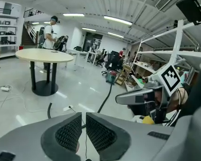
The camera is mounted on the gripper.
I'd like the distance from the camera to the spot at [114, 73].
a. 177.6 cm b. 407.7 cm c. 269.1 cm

c

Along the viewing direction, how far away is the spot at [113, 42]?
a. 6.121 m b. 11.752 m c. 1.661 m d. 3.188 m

a

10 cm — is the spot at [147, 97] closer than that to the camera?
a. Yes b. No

b

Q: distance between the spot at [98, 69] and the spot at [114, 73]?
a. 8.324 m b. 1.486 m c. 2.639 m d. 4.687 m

b

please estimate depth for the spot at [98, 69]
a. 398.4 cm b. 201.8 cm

a

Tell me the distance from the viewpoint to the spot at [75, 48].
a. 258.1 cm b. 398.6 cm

a

